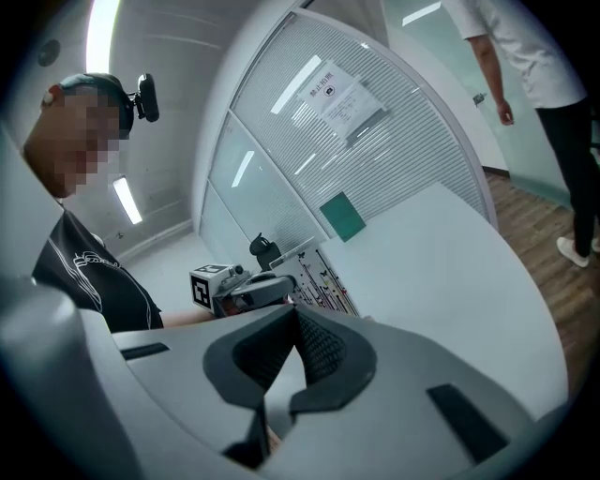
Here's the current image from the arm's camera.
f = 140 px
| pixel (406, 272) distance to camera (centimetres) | 29.6 |
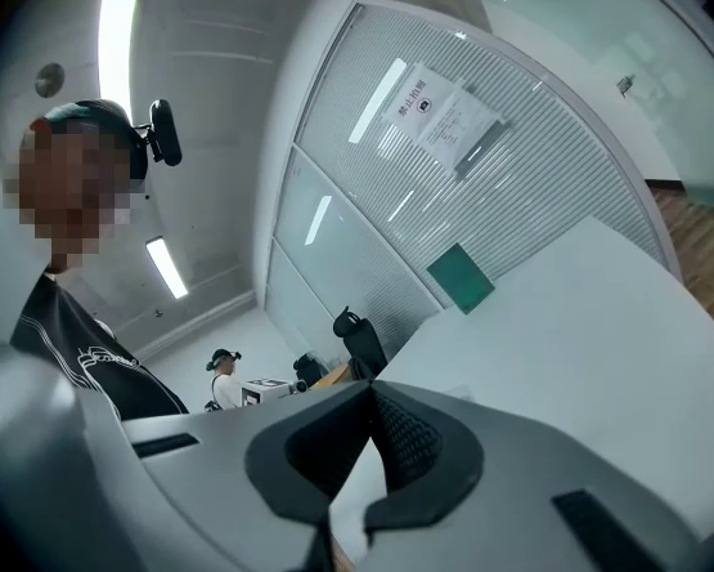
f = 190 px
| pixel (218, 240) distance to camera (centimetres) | 316.7 |
